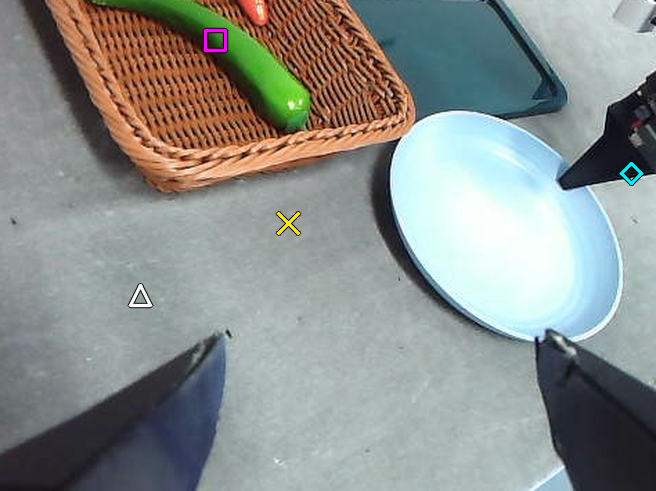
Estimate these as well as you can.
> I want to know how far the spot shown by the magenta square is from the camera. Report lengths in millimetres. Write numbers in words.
four hundred ten millimetres
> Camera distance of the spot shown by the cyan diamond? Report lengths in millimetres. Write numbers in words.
four hundred forty-nine millimetres
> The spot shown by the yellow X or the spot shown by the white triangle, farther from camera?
the spot shown by the yellow X
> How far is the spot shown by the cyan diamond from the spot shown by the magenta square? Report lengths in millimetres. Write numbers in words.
three hundred ten millimetres
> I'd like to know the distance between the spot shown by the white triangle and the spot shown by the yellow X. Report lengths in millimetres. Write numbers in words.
one hundred two millimetres
